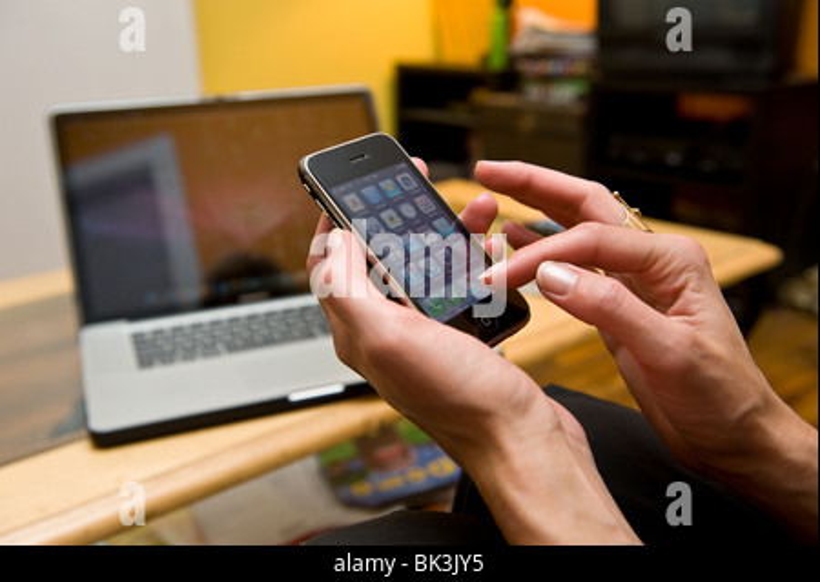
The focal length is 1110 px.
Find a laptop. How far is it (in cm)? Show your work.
Position in the image: (199, 258)
Edges: (184, 429), (217, 97)
Apparent size = √((217 - 184)² + (429 - 97)²) = 334 px
Real size ≈ 33.8 cm
Distance = focal length × real size / apparent size = 1110 × 33.8 / 334 = 112.3 cm
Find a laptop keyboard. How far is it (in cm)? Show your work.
Position in the image: (228, 336)
Edges: (135, 351), (325, 320)
Apparent size = √((325 - 135)² + (351 - 320)²) = 193 px
Real size ≈ 18.6 cm
Distance = focal length × real size / apparent size = 1110 × 18.6 / 193 = 107.0 cm
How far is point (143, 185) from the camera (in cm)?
112.9
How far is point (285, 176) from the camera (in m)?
1.179
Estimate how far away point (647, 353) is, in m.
0.684
